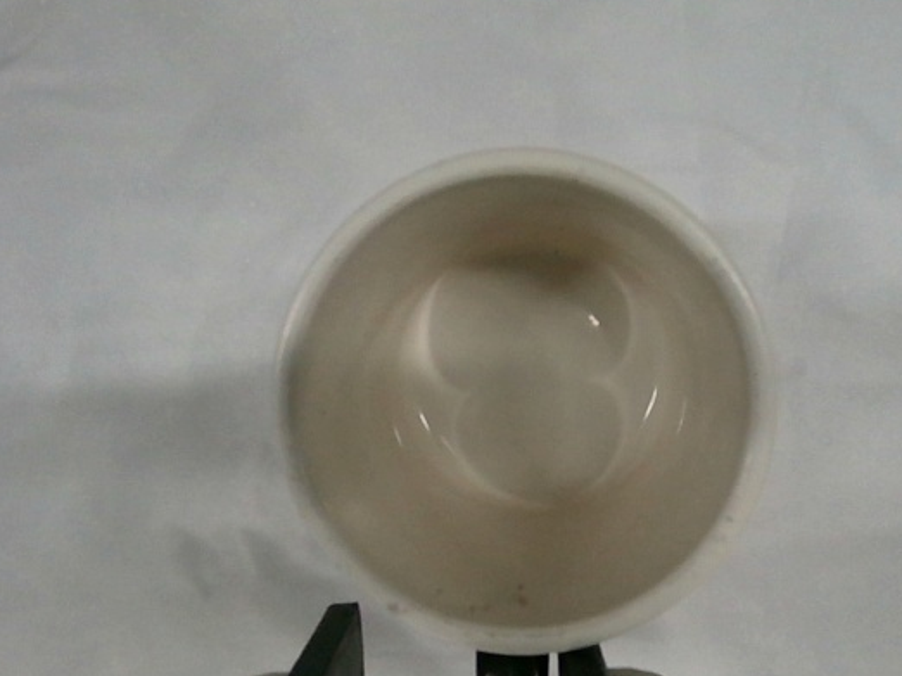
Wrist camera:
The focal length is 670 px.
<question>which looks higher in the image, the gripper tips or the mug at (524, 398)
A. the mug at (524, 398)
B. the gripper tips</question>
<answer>A. the mug at (524, 398)</answer>
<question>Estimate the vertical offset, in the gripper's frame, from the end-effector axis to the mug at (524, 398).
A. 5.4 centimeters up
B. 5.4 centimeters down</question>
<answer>A. 5.4 centimeters up</answer>
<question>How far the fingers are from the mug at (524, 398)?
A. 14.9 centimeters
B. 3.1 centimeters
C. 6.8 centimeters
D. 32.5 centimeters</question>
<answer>C. 6.8 centimeters</answer>
